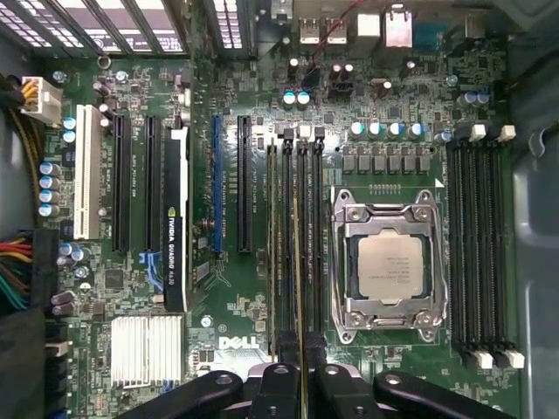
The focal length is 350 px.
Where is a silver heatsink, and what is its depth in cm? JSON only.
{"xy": [146, 344], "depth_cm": 21.8}
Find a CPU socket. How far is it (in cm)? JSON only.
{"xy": [385, 244], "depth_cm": 22.8}
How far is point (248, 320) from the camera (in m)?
0.230
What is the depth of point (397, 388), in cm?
10.4
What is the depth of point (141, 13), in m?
0.190
